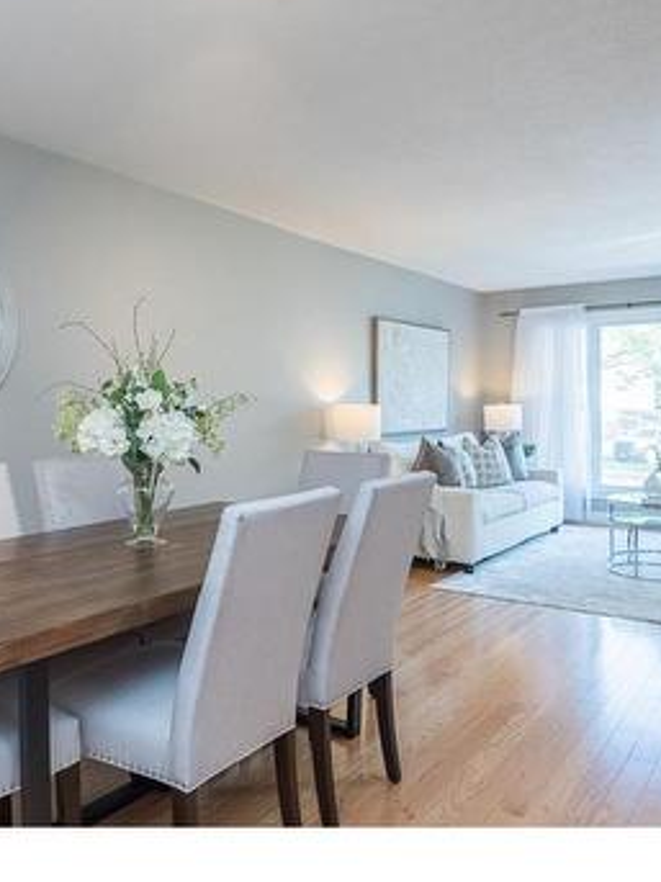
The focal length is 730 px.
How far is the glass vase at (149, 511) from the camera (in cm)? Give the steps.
Opposite edges: (147, 466), (151, 547)
Actual size ~ 25.6 cm
Apparent size = sqrt((151 - 147)**2 + (547 - 466)**2) = 81 px
Distance = focal length * actual size / apparent size = 730 * 25.6 / 81 = 230.7 cm
